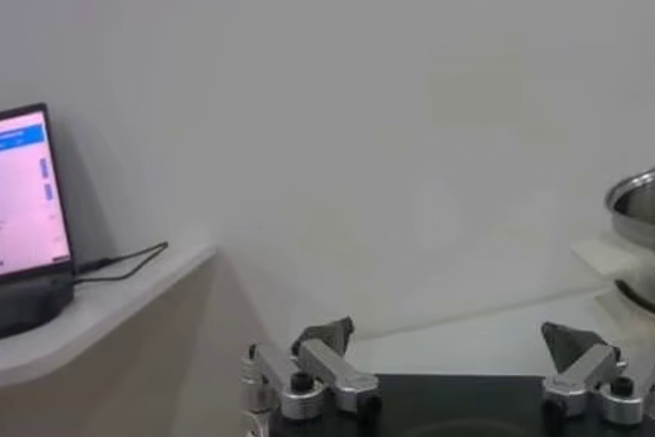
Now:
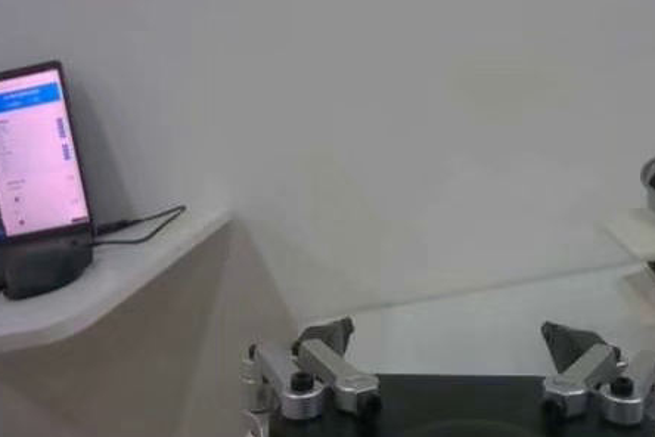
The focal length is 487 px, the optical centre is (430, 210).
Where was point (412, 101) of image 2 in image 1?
[390, 135]
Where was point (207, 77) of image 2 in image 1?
[190, 116]
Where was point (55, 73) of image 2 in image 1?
[40, 115]
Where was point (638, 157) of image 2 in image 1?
[608, 184]
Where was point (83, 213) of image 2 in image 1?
[64, 252]
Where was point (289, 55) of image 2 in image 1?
[271, 94]
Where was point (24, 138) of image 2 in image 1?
[6, 179]
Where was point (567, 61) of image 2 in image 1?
[536, 95]
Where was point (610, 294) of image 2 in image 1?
[587, 317]
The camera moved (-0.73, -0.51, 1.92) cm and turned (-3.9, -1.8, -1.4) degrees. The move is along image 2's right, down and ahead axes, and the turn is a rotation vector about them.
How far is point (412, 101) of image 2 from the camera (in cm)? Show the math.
In image 1: (390, 135)
Lens distortion: small
With the camera's turn undone = (390, 135) rotated by (3.9, 1.8, 1.4) degrees = (407, 100)
Parallax in x = 407 − 412 = -5 px, too small to triangulate
Estimated depth ≈ 67.3 cm
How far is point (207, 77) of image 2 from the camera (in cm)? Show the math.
In image 1: (190, 116)
Lens distortion: small
With the camera's turn undone = (190, 116) rotated by (3.9, 1.8, 1.4) degrees = (208, 77)
Parallax in x = 208 − 207 = 1 px, too small to triangulate
Estimated depth ≈ 67.1 cm
